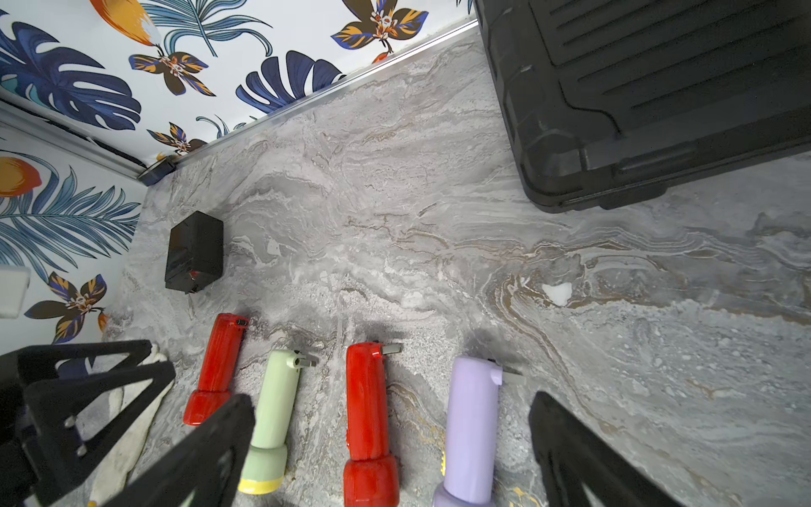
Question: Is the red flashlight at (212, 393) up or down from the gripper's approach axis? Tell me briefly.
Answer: Move the gripper down.

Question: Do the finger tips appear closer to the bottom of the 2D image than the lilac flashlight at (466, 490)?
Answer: No.

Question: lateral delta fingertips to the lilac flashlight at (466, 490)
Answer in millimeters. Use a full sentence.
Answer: The lateral move that lines the hand up with the lilac flashlight at (466, 490) is 51 millimeters to the right.

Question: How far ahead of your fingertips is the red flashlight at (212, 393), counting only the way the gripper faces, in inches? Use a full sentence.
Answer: The axial distance from the jaws to the red flashlight at (212, 393) is 6.7 inches.

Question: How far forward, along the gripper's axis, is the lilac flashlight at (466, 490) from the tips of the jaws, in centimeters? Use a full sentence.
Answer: For the fingertips to be even with the lilac flashlight at (466, 490), the arm must advance 4.6 centimeters.

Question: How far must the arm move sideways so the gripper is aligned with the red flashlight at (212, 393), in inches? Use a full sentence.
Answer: The left/right displacement of the red flashlight at (212, 393) relative to the tool tip is 8.7 inches to the left.

